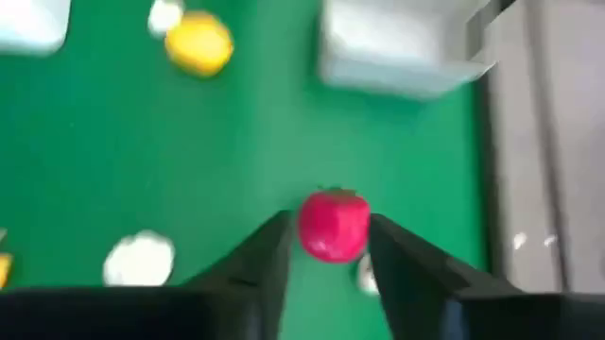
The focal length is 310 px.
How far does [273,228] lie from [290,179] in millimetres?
265

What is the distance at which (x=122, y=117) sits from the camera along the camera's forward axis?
33.1cm

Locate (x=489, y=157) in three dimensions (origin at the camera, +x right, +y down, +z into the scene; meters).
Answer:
(0.249, -0.019, 0.406)

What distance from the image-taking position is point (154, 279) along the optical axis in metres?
0.28

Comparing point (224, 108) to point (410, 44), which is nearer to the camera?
point (224, 108)

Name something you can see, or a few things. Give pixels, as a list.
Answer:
- red fruit (333, 225)

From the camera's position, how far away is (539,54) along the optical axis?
45.6cm

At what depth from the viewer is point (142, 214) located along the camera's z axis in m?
0.32

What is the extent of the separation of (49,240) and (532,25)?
689 mm

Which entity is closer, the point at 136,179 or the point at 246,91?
the point at 136,179

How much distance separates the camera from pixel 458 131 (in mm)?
407

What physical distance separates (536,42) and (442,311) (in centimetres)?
56.1

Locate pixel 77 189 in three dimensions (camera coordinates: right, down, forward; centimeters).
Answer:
(-23.0, 1.8, 31.0)

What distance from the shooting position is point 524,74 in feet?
1.45

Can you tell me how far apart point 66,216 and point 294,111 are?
26.3 cm

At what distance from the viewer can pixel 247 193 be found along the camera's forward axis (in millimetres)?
342

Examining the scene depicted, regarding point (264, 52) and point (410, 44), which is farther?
point (410, 44)

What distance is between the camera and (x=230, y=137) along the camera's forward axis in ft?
1.15
